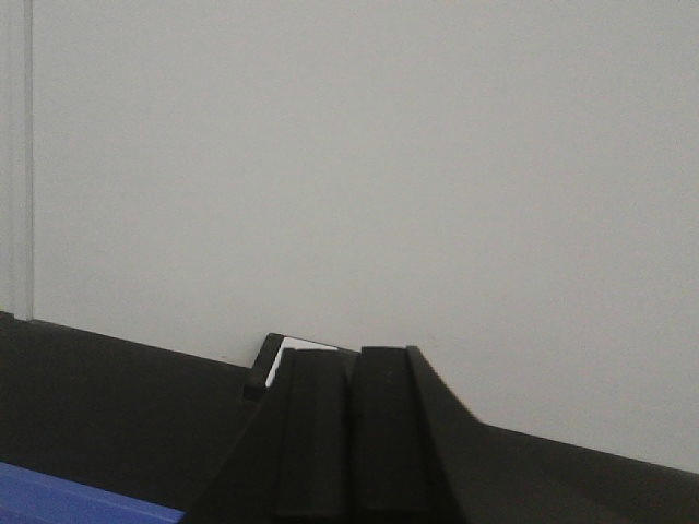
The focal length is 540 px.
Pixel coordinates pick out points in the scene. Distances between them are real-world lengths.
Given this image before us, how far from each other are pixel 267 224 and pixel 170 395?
278mm

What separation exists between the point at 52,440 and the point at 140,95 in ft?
1.61

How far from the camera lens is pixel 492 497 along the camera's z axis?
0.07 metres

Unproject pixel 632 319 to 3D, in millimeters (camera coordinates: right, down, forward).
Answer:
(380, 103, 729)

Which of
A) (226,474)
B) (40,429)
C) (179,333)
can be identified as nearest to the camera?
(226,474)

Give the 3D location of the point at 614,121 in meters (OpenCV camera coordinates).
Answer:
(0.337, -0.155, 0.691)

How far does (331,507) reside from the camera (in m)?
0.07

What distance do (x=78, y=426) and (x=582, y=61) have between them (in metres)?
0.78

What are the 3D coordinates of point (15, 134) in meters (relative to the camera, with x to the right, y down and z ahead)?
(-0.536, -0.174, 0.868)

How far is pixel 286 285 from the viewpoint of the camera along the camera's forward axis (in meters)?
0.82

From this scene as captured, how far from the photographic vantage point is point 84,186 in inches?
33.93

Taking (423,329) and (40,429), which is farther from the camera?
(423,329)

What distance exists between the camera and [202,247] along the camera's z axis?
840 millimetres

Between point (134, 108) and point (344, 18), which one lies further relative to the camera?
point (134, 108)

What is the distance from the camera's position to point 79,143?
850 millimetres

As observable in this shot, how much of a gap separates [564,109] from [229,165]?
0.47 metres

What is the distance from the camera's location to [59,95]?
0.84m

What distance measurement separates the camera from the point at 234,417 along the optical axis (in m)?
0.72

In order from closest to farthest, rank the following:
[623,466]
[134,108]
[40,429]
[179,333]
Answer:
[40,429] → [623,466] → [134,108] → [179,333]

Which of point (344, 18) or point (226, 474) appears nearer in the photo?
point (226, 474)

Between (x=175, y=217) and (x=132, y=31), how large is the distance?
281 mm

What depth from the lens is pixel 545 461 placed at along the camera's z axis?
71.7cm

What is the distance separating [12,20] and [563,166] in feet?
2.78
